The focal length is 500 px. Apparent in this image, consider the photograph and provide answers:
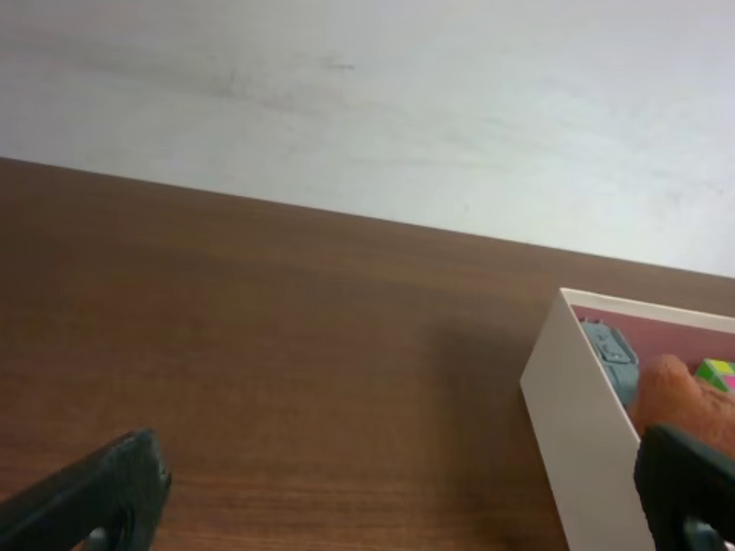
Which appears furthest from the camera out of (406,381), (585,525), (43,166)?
(43,166)

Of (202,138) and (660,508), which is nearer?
(660,508)

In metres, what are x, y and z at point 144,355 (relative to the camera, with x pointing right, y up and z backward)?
(-0.154, -0.056, -0.357)

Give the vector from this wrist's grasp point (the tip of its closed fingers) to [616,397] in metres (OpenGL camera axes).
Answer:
(0.124, -0.030, -0.156)

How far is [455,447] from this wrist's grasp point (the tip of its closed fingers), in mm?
251

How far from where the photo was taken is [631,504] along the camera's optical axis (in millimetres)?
219

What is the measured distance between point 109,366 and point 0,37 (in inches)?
16.14

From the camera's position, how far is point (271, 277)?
47.1 cm

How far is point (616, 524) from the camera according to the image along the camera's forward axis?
22.9 cm

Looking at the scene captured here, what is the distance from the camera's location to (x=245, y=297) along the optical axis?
17.20 inches

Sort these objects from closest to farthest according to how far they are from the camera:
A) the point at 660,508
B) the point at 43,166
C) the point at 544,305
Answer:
the point at 660,508 < the point at 544,305 < the point at 43,166

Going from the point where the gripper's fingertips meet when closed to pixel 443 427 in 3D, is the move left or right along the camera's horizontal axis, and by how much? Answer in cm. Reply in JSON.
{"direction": "right", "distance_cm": 4.6}

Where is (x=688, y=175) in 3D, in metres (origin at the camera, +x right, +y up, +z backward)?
(0.407, 0.127, -0.597)

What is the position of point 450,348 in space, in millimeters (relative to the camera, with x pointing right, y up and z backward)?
(72, -62, -420)

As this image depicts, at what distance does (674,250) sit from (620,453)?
1.724 feet

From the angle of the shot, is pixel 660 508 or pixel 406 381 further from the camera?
pixel 406 381

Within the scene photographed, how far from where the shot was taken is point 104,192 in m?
0.564

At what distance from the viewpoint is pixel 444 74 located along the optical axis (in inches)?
21.41

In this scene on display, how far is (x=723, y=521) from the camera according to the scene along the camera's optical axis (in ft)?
0.222

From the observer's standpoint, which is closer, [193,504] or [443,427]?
[193,504]

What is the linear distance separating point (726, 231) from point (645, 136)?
197 millimetres

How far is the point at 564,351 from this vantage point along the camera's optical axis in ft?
1.054

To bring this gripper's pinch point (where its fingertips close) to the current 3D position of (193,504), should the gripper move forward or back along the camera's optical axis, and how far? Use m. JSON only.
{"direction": "forward", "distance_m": 0.172}

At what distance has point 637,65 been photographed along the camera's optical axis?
534 millimetres

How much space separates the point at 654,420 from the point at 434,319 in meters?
0.229

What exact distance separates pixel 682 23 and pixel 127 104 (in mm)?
613

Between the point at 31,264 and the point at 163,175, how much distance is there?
21.0 cm
